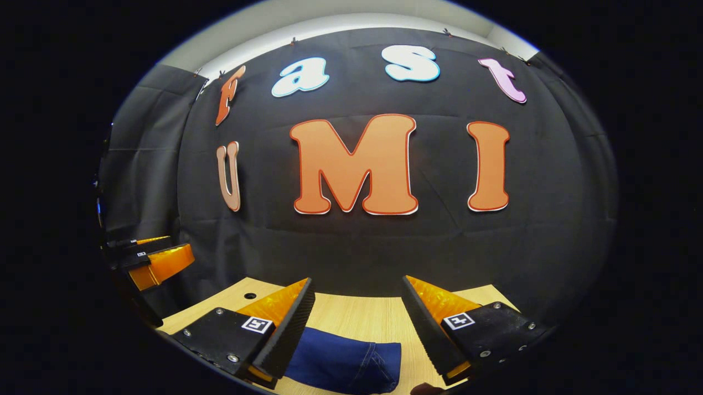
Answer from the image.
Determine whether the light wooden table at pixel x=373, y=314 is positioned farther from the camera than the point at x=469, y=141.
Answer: yep
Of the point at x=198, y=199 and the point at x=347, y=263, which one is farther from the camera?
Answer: The point at x=198, y=199 lies farther out.
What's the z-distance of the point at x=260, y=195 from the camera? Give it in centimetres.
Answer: About 59.4 cm from the camera.
